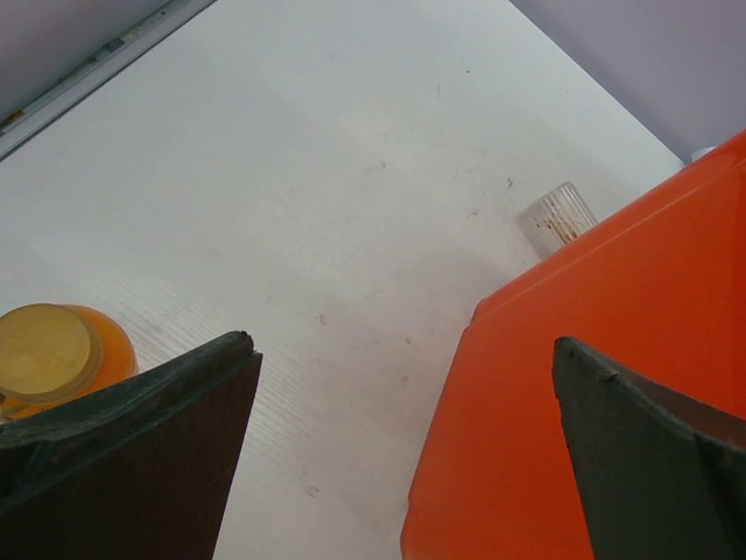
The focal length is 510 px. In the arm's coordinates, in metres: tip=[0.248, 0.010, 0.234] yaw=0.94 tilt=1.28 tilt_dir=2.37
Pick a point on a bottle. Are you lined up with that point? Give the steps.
Bottle: pixel (56, 350)
Spot straight below the gripper: (267, 417)
Offset right in the image ≈ -0.106 m
Offset up in the image ≈ 0.010 m
Image right, in the arm's axes = (cos(yaw), sin(yaw)) = (cos(0.94), sin(0.94)) = (0.590, 0.808)
Image up, in the arm's axes = (-sin(yaw), cos(yaw)) = (-0.808, 0.590)
Move = offset right × image right + offset up × image up = -0.106 × (0.590, 0.808) + 0.010 × (-0.808, 0.590) = (-0.071, -0.080) m
New position = tip + move = (0.248, 0.010) + (-0.071, -0.080) = (0.177, -0.070) m
Distance to move = √((-0.071)² + (-0.080)²) = 0.107 m
Lined up (within 0.02 m)? 0.107 ≥ 0.02, so no
